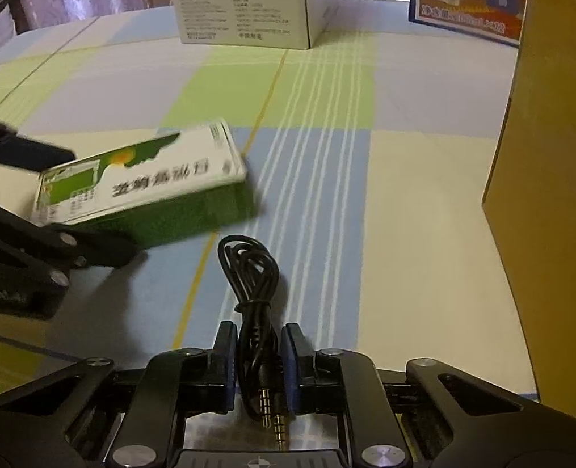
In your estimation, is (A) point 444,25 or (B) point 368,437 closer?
(B) point 368,437

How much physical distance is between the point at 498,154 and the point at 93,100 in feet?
1.00

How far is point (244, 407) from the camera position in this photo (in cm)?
13.7

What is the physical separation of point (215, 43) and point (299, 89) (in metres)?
0.12

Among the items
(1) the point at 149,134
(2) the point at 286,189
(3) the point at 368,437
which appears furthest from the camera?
(1) the point at 149,134

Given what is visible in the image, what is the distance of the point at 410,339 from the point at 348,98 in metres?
0.18

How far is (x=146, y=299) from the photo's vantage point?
0.19 m

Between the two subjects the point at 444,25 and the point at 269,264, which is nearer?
the point at 269,264

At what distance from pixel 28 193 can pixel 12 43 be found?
0.40 metres

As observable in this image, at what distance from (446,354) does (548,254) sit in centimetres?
5.7

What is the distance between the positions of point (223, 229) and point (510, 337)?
0.15 m

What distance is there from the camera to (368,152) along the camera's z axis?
0.812ft

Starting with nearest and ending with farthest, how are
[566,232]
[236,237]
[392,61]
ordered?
[566,232] < [236,237] < [392,61]

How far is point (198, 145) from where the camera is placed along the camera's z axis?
209mm

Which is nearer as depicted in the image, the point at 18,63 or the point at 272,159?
the point at 272,159

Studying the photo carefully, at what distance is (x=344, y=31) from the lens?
369 mm

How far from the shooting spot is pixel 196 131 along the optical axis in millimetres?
216

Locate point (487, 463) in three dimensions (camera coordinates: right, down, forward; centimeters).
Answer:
(3.1, 3.5, 5.3)

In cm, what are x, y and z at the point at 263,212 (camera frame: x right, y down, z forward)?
(-1.3, -1.1, 22.0)

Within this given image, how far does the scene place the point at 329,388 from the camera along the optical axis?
93 millimetres

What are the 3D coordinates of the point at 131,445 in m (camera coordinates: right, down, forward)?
(-0.024, 0.033, 0.057)

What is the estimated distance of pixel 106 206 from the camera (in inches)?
7.38

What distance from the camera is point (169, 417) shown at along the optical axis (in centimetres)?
6.7
